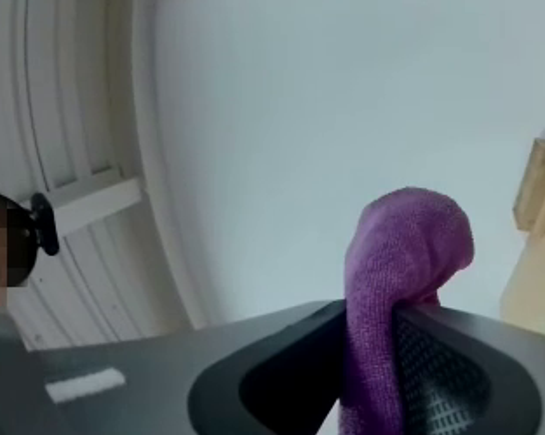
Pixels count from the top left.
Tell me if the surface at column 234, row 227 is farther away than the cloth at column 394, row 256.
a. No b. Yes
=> b.
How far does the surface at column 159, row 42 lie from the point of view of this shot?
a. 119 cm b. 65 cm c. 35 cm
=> a.
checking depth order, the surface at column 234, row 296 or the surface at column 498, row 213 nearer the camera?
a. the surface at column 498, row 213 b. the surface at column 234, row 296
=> a.
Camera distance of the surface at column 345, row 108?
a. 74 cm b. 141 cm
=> a.
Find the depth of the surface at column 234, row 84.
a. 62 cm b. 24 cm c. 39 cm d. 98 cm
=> d.
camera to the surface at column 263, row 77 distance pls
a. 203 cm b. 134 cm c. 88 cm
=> c.
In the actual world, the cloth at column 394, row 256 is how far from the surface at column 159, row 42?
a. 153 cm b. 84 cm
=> a.
